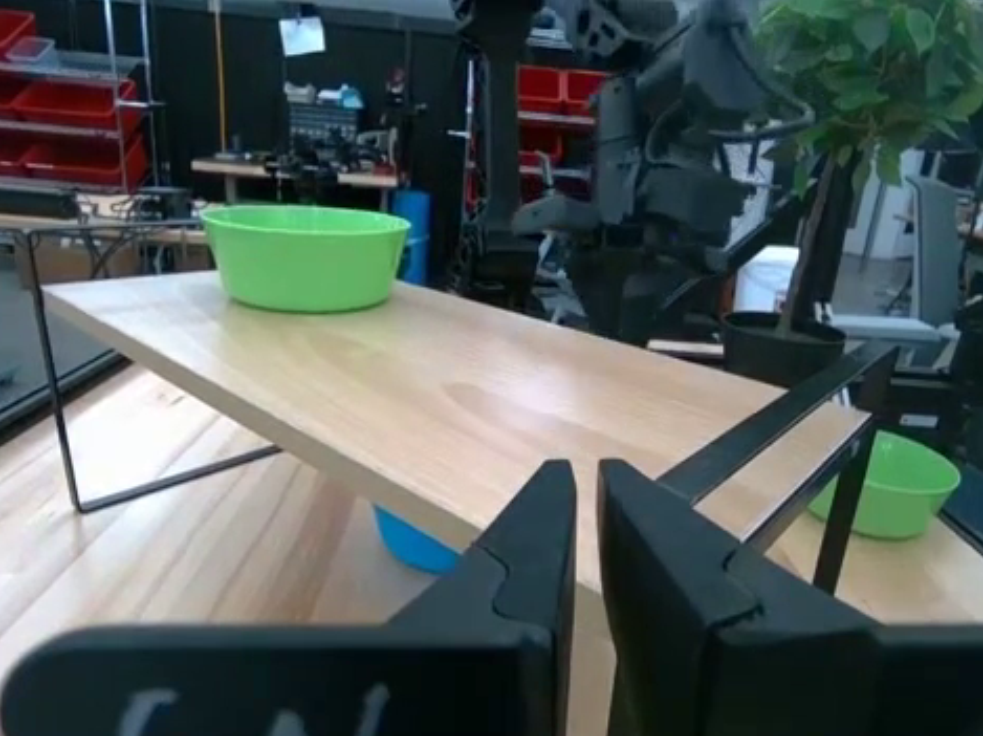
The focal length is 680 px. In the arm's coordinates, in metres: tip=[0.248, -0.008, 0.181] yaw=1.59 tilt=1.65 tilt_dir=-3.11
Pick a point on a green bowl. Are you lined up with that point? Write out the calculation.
Green bowl: pixel (304, 256)
Going straight down, the gripper lands: below the picture
Error right in the picture ≈ -0.132 m
Error up in the picture ≈ 0.265 m
Picture right, in the arm's axes = (cos(yaw), sin(yaw)) = (cos(1.59), sin(1.59)) = (-0.019, 1.000)
Picture up, in the arm's axes = (-sin(yaw), cos(yaw)) = (-1.000, -0.019)
Move = error right × picture right + error up × picture up = -0.132 × (-0.019, 1.000) + 0.265 × (-1.000, -0.019) = (-0.262, -0.137) m
Goal = tip + move = (0.248, -0.008) + (-0.262, -0.137) = (-0.014, -0.145) m
Length of the move = √((-0.262)² + (-0.137)²) = 0.296 m
Lined up (within 0.02 m)? 0.296 ≥ 0.02, so no
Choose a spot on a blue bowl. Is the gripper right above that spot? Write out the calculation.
Blue bowl: pixel (422, 558)
Going straight down, the gripper lands: below the picture
Error right in the picture ≈ -0.062 m
Error up in the picture ≈ 0.286 m
Picture right, in the arm's axes = (cos(yaw), sin(yaw)) = (cos(1.59), sin(1.59)) = (-0.019, 1.000)
Picture up, in the arm's axes = (-sin(yaw), cos(yaw)) = (-1.000, -0.019)
Move = error right × picture right + error up × picture up = -0.062 × (-0.019, 1.000) + 0.286 × (-1.000, -0.019) = (-0.285, -0.067) m
Goal = tip + move = (0.248, -0.008) + (-0.285, -0.067) = (-0.037, -0.075) m
Length of the move = √((-0.285)² + (-0.067)²) = 0.293 m
Lined up (within 0.02 m)? 0.293 ≥ 0.02, so no
